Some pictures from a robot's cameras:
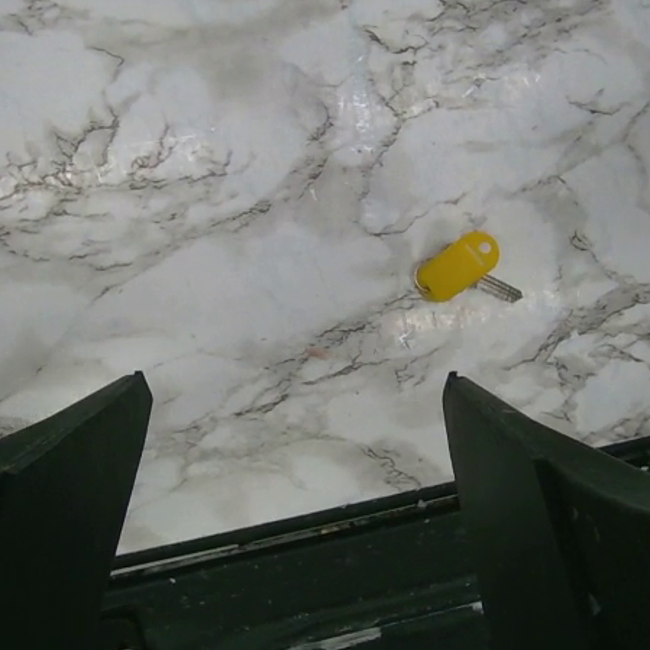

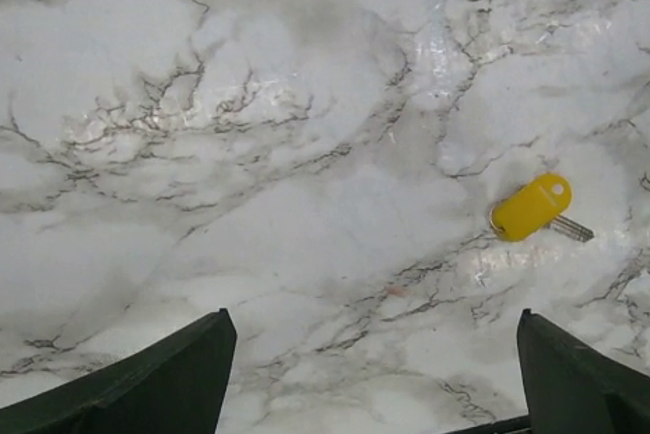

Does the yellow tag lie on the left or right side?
Right

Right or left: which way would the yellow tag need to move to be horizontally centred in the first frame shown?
Left

